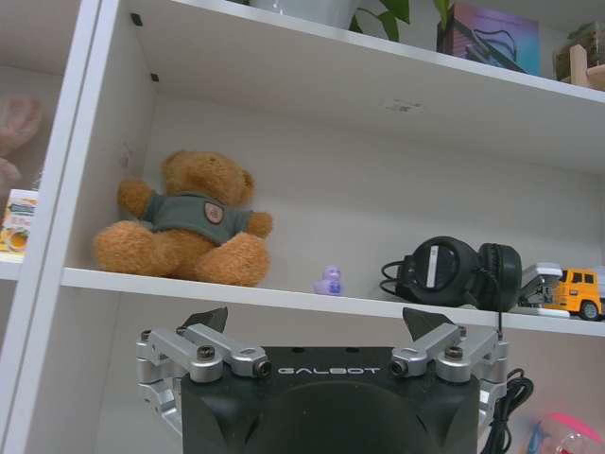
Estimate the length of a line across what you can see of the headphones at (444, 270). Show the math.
Actual size: about 18.9 cm
Opposite edges: (385, 265), (520, 278)
Size in the image = sqrt((520 - 385)^2 + (278 - 265)^2) = 136 px
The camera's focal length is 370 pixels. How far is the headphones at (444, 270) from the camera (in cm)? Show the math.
Distance from the camera = focal length * actual size / size in the image = 370 * 18.9 / 136 = 51.4 cm
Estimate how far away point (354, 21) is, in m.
0.655
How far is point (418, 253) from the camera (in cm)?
53.7
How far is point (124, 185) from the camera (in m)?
0.520
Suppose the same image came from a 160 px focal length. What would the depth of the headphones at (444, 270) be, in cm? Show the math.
Distance from the camera = focal length * actual size / size in the image = 160 * 18.9 / 136 = 22.2 cm
